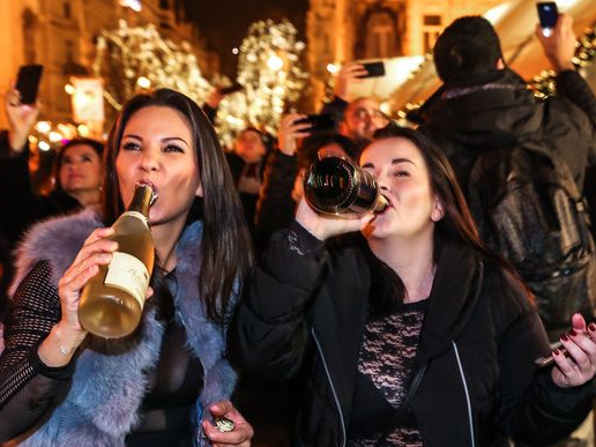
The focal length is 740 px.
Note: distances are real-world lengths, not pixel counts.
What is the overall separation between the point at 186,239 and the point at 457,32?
183cm

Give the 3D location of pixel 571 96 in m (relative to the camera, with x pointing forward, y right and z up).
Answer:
(3.73, 1.38, 0.64)

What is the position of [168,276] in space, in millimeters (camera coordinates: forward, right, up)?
(2580, -451, -184)

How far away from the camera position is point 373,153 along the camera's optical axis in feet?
8.82

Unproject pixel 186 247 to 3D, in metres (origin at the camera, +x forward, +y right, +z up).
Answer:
(2.65, -0.40, -0.09)

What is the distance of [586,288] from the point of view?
3.56m

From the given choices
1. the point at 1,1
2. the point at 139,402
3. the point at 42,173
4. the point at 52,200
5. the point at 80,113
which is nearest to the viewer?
the point at 139,402

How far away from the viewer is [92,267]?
1699 mm

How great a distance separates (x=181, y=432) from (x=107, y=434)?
0.32 m

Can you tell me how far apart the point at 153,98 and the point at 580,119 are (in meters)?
2.18

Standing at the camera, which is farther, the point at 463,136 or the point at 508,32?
the point at 508,32

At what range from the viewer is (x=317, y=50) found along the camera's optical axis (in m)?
51.1

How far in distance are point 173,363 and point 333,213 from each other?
799 millimetres

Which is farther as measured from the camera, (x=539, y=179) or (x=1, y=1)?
(x=1, y=1)

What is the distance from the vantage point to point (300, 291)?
2092mm

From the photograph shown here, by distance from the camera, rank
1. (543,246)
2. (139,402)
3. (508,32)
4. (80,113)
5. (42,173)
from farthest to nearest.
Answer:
(80,113), (508,32), (42,173), (543,246), (139,402)

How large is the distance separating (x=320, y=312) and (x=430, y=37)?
32658mm

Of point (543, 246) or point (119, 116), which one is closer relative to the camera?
point (119, 116)

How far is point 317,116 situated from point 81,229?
268 centimetres

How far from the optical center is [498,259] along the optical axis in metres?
2.66

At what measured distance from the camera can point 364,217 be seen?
6.92ft

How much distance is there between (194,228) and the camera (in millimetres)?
2712

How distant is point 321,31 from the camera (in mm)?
50171
